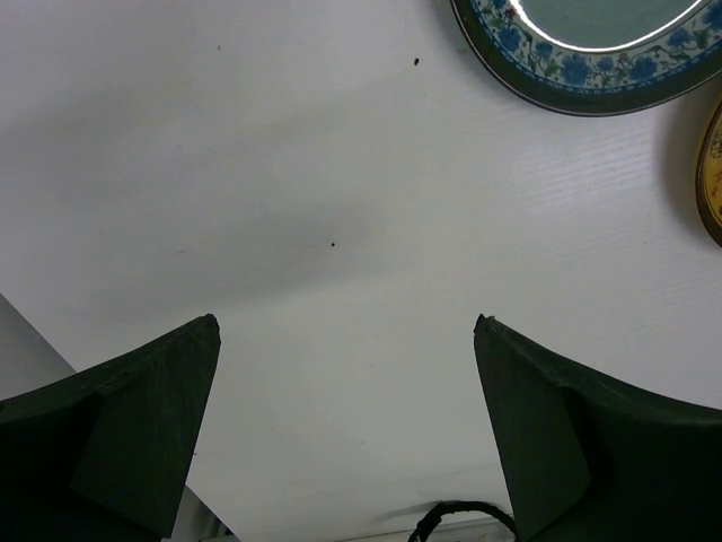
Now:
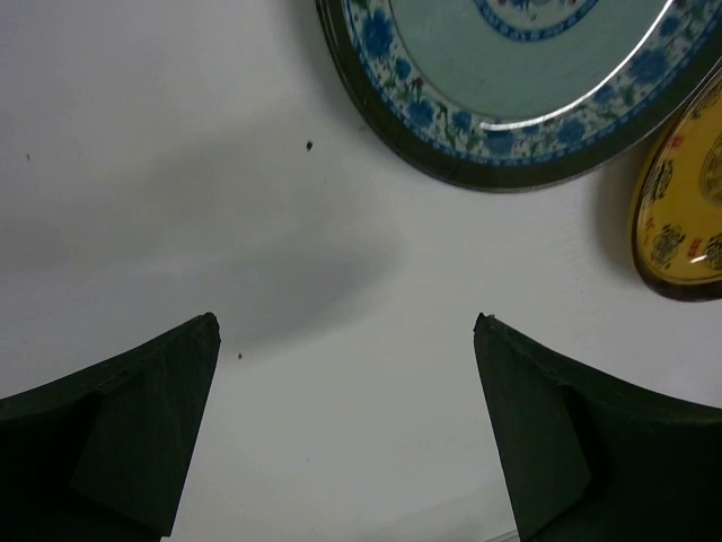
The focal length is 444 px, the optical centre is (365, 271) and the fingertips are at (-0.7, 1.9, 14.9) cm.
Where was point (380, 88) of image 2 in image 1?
[479, 12]
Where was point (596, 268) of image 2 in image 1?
[662, 218]
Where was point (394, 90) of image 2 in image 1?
[489, 16]
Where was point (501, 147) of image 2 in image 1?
[576, 77]
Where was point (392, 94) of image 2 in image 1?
[487, 19]
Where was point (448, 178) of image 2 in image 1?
[525, 95]
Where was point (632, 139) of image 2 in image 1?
[701, 77]
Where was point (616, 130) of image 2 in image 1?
[686, 69]
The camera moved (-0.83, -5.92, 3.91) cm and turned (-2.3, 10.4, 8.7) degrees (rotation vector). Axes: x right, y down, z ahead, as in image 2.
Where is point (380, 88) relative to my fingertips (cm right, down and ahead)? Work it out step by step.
In image 1: (479, 12)
Lens distortion: small
Corrected for the turn = (479, 12) rotated by (2.3, -10.4, -8.7) degrees = (357, -15)
Disparity in y = -15 - 88 = -103 px
Pixels from centre = -15 - 271 = -286 px
Depth = (focal length * move down - pixels from centre * move ahead) / disparity = (444 * (-5.92) - (-286) * 3.91) / (-103) = (-2628.48 - (-1118.26)) / (-103) = -1510.22 / (-103) = 14.7 cm
Right of the camera = (x - centre x) * depth / focal length = (380 - 365) * 14.7 / 444 = 0.5 cm
Down from the camera = (y - centre y) * depth / focal length = (88 - 271) * 14.7 / 444 = -6.1 cm
From the fingertips = (right, down, depth) - fingertips = (0.5, -6.1, 14.7) - (-0.7, 1.9, 14.9) = (1.2, -8.0, -0.2) cm
Between the fingers? no
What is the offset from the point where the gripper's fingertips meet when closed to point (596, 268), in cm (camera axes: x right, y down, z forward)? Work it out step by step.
In image 1: (662, 218)
Lens distortion: small
Corrected for the turn = (662, 218) rotated by (2.3, -10.4, -8.7) degrees = (548, 171)
Disparity in y = 171 - 268 = -97 px
Pixels from centre = 171 - 271 = -100 px
Depth = (focal length * move down - pixels from centre * move ahead) / disparity = (444 * (-5.92) - (-100) * 3.91) / (-97) = (-2628.48 - (-391)) / (-97) = -2237.48 / (-97) = 23.1 cm
Right of the camera = (x - centre x) * depth / focal length = (596 - 365) * 23.1 / 444 = 12.0 cm
Down from the camera = (y - centre y) * depth / focal length = (268 - 271) * 23.1 / 444 = -0.2 cm
From the fingertips = (right, down, depth) - fingertips = (12.0, -0.2, 23.1) - (-0.7, 1.9, 14.9) = (12.7, -2.1, 8.2) cm
Between the fingers? no
